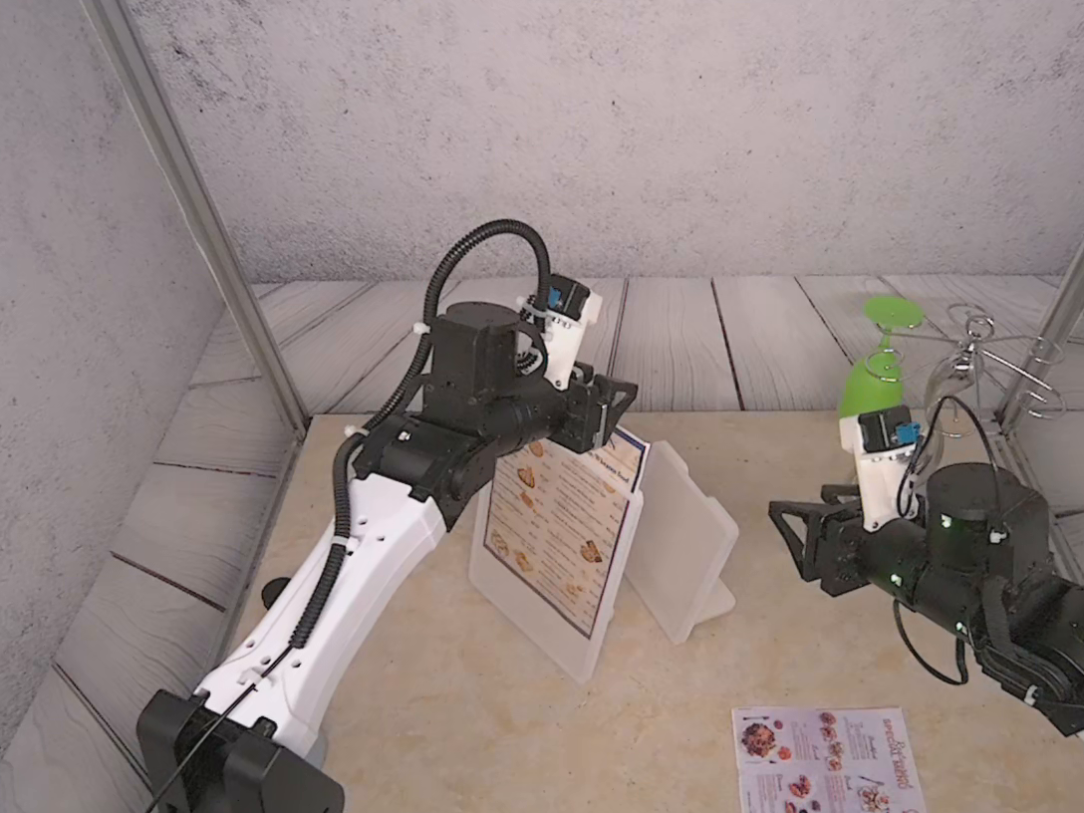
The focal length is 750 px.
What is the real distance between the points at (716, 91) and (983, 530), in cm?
65.2
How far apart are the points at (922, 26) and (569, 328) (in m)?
0.564
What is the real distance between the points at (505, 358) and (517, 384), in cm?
6.8
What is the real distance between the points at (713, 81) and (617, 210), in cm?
20.0
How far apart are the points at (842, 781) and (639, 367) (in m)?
0.658
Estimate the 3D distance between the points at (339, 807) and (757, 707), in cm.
55.7
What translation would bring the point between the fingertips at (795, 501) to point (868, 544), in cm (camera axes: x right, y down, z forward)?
3.2, 2.9, -10.0
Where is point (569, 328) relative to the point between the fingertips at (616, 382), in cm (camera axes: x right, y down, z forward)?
-4.1, -3.5, -9.7
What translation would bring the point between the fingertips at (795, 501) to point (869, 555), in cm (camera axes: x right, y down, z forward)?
3.2, 3.7, -10.0
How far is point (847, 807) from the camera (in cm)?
84.0
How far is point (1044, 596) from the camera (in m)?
0.503
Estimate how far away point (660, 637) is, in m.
0.981
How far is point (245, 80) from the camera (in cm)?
87.5
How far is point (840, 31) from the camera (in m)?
0.840
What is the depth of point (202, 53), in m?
0.851
